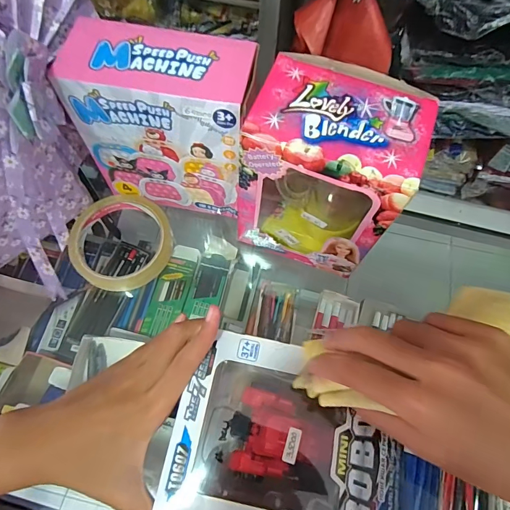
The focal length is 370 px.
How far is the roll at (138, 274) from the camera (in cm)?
34.0
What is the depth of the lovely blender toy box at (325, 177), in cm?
28.7
